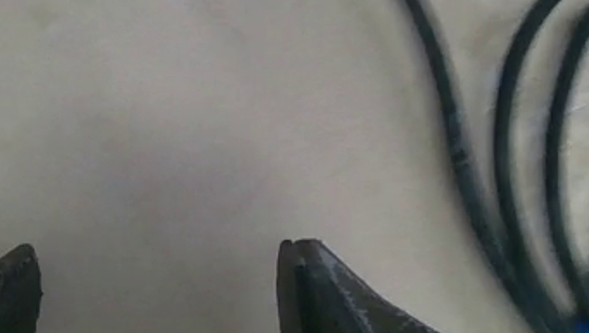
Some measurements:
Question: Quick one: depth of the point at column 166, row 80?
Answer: Approximately 16.4 centimeters

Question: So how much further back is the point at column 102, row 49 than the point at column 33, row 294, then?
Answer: Approximately 3.5 centimeters

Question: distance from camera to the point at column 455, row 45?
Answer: Approximately 19.7 centimeters

